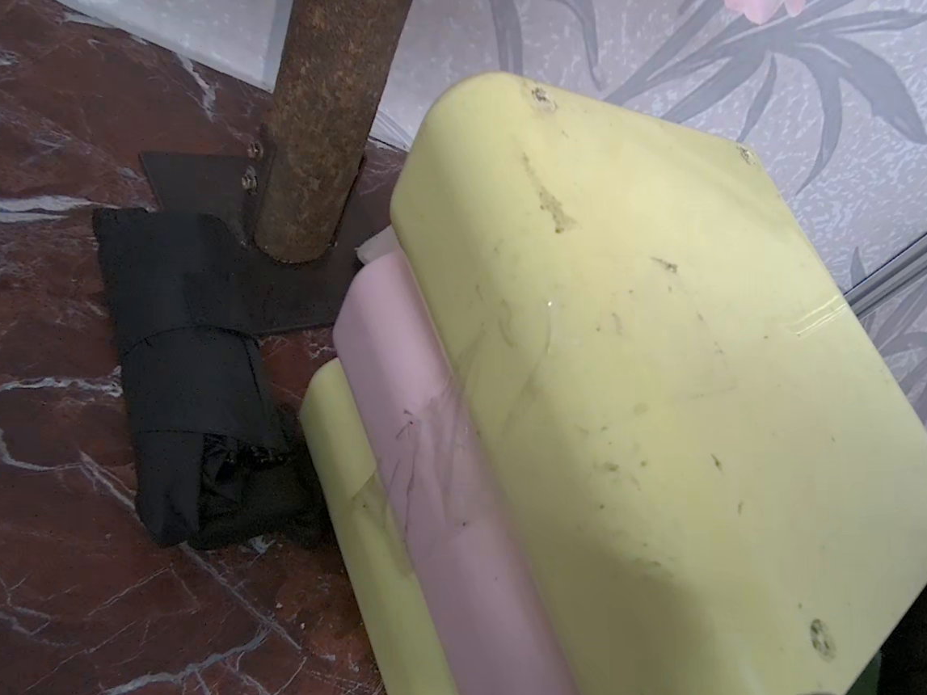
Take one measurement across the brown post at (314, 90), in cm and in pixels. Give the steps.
Physical size ≈ 5.4 cm
Edges: (276, 81), (378, 106)
Size in the image = √((378 − 276)² + (106 − 81)²) = 105 px
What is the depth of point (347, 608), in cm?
29.8
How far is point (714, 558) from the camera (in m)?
0.130
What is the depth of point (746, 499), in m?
0.142
